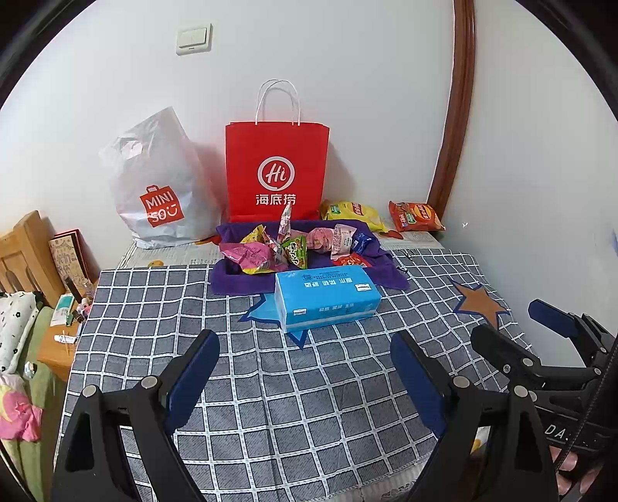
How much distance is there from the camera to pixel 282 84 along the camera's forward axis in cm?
46.1

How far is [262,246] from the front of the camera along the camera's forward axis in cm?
42.7

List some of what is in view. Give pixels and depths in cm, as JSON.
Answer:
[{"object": "blue tissue pack", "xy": [326, 297], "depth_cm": 34.8}, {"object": "purple cloth", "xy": [236, 284], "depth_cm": 39.9}, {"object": "checked tablecloth", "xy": [270, 406], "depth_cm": 25.9}, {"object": "red paper bag", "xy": [276, 170], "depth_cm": 50.7}, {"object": "snacks", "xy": [294, 247], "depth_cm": 47.0}]

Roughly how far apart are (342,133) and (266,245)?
40.3cm

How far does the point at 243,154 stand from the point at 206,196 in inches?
5.01

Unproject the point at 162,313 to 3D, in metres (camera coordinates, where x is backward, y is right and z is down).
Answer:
(-0.354, -0.248, 0.079)

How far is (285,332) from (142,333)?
0.241 m

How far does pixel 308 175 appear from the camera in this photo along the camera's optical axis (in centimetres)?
52.5

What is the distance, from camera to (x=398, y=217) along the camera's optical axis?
0.688m

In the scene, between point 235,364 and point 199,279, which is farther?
point 199,279

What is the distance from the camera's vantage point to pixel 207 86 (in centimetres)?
41.7

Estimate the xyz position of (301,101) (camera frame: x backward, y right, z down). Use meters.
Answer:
(-0.501, -0.008, -0.427)

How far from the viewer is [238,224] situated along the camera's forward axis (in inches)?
21.60

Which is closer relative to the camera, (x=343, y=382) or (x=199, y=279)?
(x=343, y=382)

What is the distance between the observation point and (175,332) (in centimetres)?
32.4

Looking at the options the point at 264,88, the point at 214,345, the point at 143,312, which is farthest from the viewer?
the point at 264,88

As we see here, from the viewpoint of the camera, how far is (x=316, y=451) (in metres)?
0.217

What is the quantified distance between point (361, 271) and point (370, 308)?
0.223 ft
